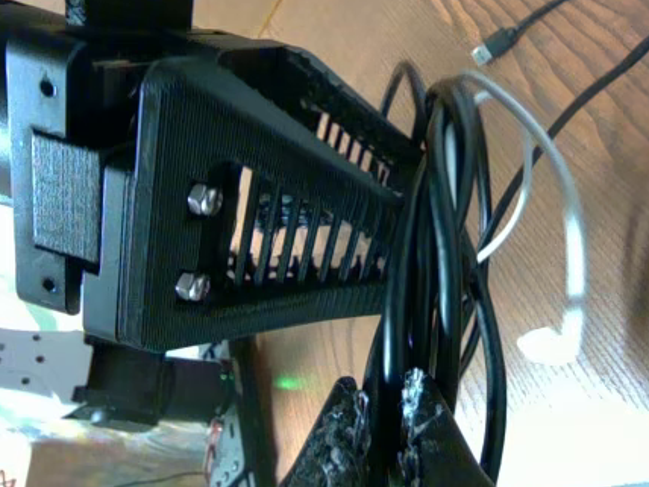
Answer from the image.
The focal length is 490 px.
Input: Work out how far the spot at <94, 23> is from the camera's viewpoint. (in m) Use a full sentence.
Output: The spot at <94, 23> has a depth from the camera of 0.128 m.
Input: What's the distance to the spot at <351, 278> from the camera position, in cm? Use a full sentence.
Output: In this image, the depth of the spot at <351, 278> is roughly 12.2 cm.
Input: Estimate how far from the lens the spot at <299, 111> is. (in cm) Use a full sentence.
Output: The distance between the lens and the spot at <299, 111> is 17.1 cm.
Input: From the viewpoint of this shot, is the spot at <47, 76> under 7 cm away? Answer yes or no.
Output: No
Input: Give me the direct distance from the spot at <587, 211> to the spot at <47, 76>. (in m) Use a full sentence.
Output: The spot at <587, 211> and the spot at <47, 76> sit about 0.265 m from each other.
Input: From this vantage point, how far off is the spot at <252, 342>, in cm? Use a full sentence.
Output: The estimated depth of the spot at <252, 342> from the camera is 56.2 cm.
